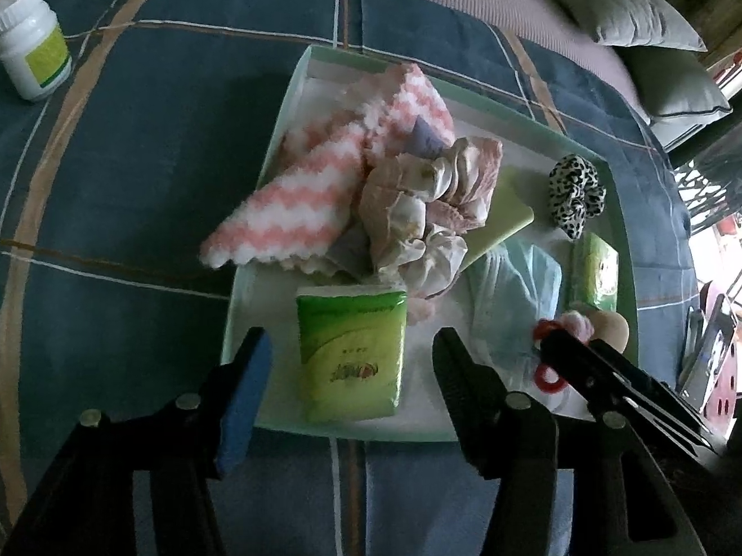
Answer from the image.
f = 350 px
### Quick one: is the green tissue pack @ (x=349, y=328) under 10 cm wide? Yes or no?
yes

### please estimate depth for the green tissue pack @ (x=349, y=328)
~14.0 cm

